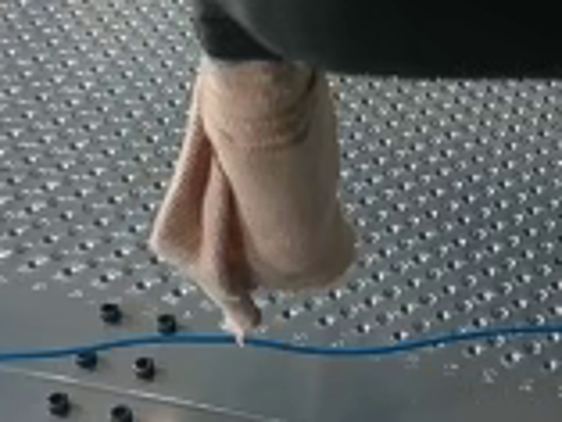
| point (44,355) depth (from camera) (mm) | 556 |
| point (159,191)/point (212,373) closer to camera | point (212,373) |
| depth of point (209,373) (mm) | 549 |
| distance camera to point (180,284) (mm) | 596 |
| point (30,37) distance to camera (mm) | 772 |
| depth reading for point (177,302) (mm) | 585 |
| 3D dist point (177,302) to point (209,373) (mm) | 52 |
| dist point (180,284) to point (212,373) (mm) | 66 |
